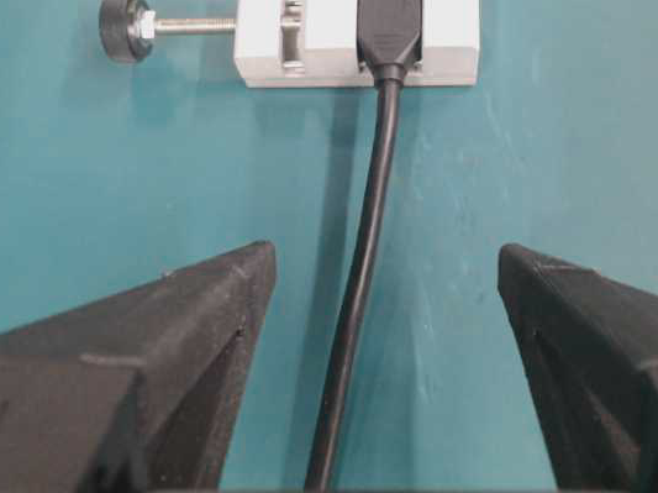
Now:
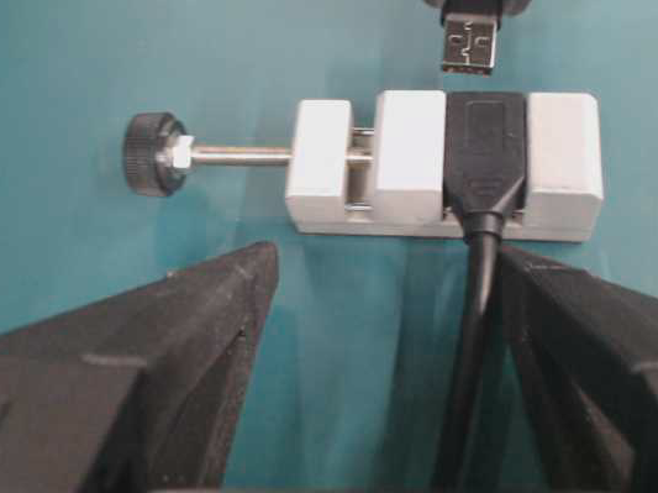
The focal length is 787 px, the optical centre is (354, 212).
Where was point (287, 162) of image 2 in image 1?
[233, 30]
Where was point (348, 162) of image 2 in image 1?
[282, 28]
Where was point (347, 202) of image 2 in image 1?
[283, 60]
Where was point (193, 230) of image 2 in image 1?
[161, 89]
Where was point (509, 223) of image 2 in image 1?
[411, 72]
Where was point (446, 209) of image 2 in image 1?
[361, 63]
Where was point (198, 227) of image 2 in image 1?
[165, 87]
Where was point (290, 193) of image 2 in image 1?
[238, 55]
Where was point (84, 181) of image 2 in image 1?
[67, 52]
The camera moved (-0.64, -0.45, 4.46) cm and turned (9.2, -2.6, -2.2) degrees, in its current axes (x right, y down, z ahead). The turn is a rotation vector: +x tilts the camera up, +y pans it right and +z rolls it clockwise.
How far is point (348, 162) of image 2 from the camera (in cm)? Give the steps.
Match in image 1: (282, 28)
Lens distortion: small
With the camera's turn undone = (282, 28) rotated by (-9.2, 2.6, 2.2) degrees = (324, 156)
Disparity in x = 324 - 348 = -24 px
Pixels from centre = 324 - 354 = -30 px
Depth = (focal length * move right - pixels from centre * move ahead) / disparity = (787 * (-0.64) - (-30) * 4.46) / (-24) = (-503.68 - (-133.8)) / (-24) = -369.88 / (-24) = 15.4 cm
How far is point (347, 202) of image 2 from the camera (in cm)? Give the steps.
Match in image 1: (283, 60)
Lens distortion: small
With the camera's turn undone = (283, 60) rotated by (-9.2, 2.6, 2.2) degrees = (323, 187)
Disparity in x = 323 - 347 = -24 px
Pixels from centre = 323 - 354 = -31 px
Depth = (focal length * move right - pixels from centre * move ahead) / disparity = (787 * (-0.64) - (-31) * 4.46) / (-24) = (-503.68 - (-138.26)) / (-24) = -365.42 / (-24) = 15.2 cm
